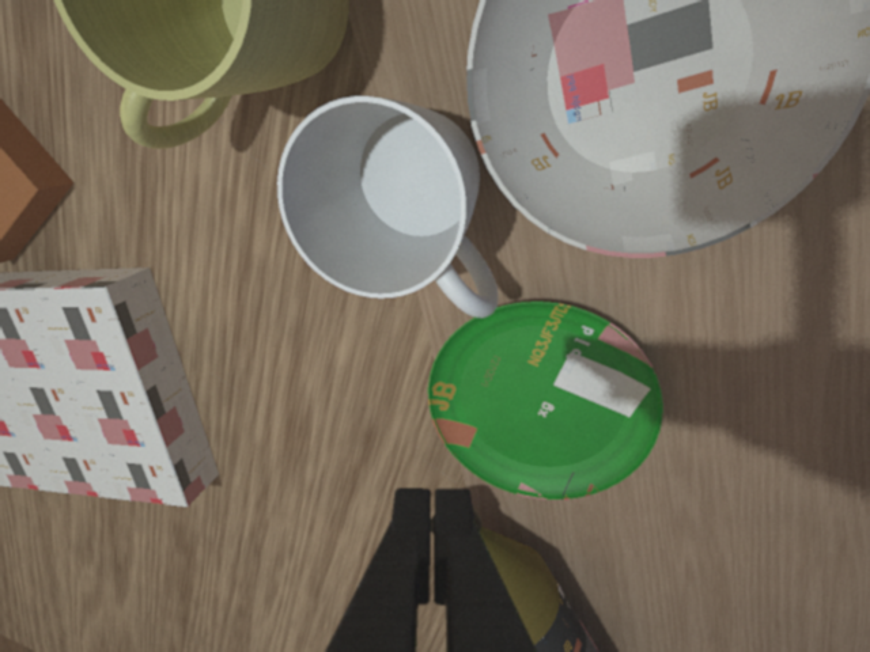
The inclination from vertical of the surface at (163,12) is 4 deg.
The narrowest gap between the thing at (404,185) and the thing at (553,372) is 2 cm.
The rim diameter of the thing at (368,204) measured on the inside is 8 cm.
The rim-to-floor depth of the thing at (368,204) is 7 cm.
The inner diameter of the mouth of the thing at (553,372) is 13 cm.
